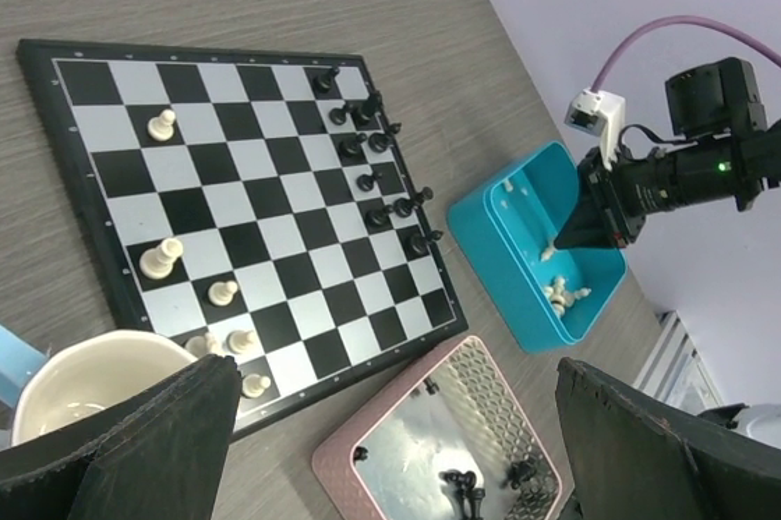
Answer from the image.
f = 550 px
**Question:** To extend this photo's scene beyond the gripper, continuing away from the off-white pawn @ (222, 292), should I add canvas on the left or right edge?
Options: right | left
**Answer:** right

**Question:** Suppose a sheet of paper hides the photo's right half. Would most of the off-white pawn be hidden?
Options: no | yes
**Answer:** no

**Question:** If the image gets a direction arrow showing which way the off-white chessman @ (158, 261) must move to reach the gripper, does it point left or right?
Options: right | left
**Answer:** right

